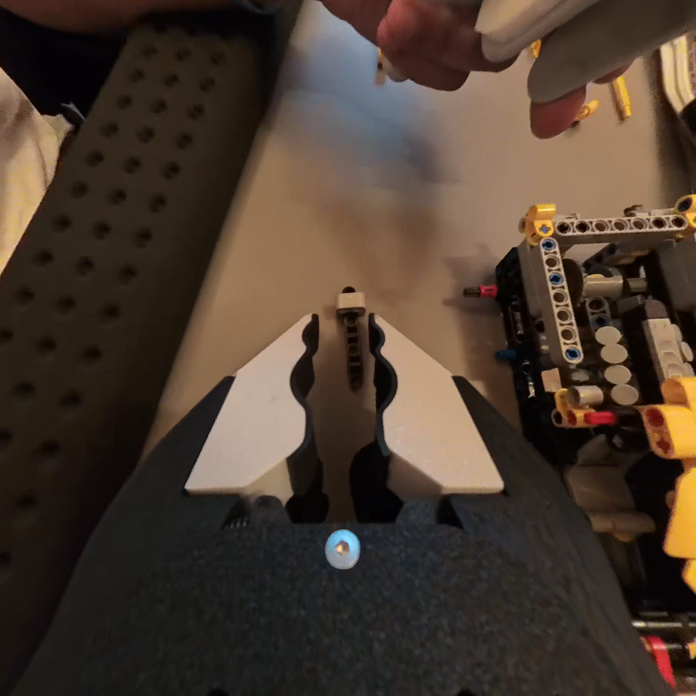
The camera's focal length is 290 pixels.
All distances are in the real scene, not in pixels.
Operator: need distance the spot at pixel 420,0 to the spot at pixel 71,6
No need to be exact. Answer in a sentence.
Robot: In the real scene, the spot at pixel 420,0 and the spot at pixel 71,6 are separated by 0.24 meters, point to point.
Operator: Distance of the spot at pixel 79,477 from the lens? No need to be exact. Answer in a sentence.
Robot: From the lens, the spot at pixel 79,477 is about 0.13 meters away.
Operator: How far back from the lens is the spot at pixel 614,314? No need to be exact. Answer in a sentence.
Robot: The spot at pixel 614,314 sits 0.14 meters from the camera.
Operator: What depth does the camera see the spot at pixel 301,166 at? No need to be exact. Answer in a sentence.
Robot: The spot at pixel 301,166 has a depth from the camera of 0.19 meters.
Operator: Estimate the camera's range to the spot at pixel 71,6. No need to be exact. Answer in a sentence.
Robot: The photo places the spot at pixel 71,6 at a depth of 0.19 meters.
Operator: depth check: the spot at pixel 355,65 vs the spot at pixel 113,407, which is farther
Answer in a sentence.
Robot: Of the two, the spot at pixel 355,65 and the spot at pixel 113,407, the farther is the spot at pixel 355,65.
